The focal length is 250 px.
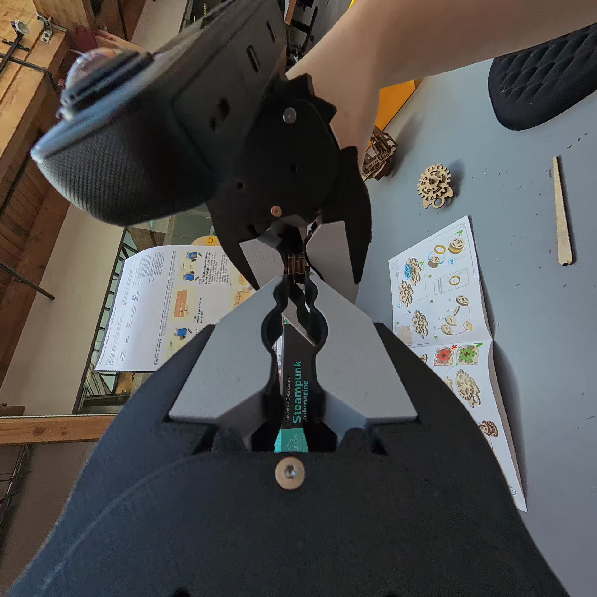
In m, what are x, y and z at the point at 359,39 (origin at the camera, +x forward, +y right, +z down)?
(0.127, 0.031, -0.132)

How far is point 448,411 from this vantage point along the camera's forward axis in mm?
65

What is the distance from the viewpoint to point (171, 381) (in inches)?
2.89

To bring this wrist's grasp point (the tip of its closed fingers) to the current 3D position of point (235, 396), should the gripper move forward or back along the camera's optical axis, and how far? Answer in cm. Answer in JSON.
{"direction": "back", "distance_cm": 8.4}

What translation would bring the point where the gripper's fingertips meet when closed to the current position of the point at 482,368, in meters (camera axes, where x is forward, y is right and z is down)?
(0.107, 0.191, 0.087)

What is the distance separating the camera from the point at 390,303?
1.373 ft

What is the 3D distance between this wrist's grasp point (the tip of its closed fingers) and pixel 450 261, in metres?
0.264

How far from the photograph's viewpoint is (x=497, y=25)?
129mm

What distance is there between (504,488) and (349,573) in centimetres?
3.7

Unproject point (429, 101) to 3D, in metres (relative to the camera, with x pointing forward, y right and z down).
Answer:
(0.394, 0.206, -0.310)

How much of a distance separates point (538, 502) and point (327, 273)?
27.7cm

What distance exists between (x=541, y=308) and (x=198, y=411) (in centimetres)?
30.2

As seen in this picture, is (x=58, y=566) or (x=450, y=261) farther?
(x=450, y=261)

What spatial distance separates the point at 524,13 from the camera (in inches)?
4.95

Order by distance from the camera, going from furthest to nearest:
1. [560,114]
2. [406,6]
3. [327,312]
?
[560,114], [406,6], [327,312]

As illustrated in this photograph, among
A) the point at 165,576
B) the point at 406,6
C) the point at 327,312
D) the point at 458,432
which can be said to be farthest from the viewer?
the point at 406,6

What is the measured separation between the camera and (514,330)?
0.250 metres

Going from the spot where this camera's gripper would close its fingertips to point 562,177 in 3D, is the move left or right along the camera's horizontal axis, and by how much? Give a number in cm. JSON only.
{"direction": "right", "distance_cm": 24.3}

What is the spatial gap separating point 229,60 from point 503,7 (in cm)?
15.6

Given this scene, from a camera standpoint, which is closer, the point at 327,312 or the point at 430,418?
the point at 430,418

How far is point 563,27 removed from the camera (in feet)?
0.443

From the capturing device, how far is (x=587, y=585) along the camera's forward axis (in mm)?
185

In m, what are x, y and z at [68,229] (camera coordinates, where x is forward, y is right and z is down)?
(3.751, -3.444, -1.036)

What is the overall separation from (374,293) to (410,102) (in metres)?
0.335

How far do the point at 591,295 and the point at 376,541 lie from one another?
0.280 m

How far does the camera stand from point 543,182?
0.243 meters

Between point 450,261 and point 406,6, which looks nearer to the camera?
point 406,6
